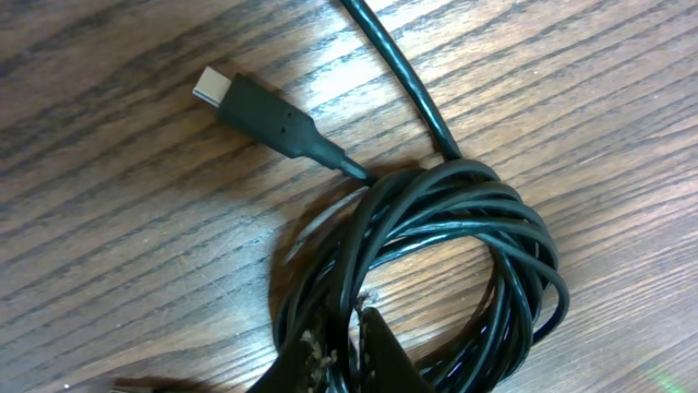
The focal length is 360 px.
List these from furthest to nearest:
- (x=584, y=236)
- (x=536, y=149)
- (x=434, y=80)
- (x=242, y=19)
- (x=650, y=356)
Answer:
1. (x=650, y=356)
2. (x=584, y=236)
3. (x=536, y=149)
4. (x=434, y=80)
5. (x=242, y=19)

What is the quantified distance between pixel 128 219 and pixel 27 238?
0.024m

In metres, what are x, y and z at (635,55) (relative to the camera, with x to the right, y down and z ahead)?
(0.098, -0.049, 0.120)

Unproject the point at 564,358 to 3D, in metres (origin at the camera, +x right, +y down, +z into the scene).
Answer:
(0.120, 0.091, 0.198)

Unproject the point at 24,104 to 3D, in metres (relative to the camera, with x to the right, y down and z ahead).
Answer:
(-0.074, -0.021, 0.079)

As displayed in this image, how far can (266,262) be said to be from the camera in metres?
0.115

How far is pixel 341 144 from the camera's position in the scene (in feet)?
0.344

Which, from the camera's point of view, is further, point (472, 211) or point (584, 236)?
point (584, 236)

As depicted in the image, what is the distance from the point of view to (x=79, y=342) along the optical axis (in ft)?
0.357

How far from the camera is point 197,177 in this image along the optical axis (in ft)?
0.319

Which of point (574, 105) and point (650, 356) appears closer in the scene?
point (574, 105)

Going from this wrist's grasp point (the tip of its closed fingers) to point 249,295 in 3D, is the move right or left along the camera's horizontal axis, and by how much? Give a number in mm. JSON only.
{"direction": "left", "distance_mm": 33}

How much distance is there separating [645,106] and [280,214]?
0.140 m

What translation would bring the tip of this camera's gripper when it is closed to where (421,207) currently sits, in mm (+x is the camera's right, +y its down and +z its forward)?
(22, -31, 11)

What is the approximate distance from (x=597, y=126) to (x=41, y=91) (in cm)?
16.8

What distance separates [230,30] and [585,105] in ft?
0.388

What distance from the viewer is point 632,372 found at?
0.230 metres

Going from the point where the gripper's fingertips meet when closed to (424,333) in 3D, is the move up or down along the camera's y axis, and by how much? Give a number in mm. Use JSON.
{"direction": "down", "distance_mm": 25}

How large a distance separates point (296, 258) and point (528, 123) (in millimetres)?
91

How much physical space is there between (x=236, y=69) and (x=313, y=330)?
0.214ft

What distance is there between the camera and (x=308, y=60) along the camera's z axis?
9.2 cm

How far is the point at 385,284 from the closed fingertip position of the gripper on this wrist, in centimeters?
4.1

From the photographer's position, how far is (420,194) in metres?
0.103

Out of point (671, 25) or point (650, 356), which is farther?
point (650, 356)

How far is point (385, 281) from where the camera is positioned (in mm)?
133

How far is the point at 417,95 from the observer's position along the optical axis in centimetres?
10.2

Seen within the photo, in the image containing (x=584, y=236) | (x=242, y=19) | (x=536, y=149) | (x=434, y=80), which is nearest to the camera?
(x=242, y=19)
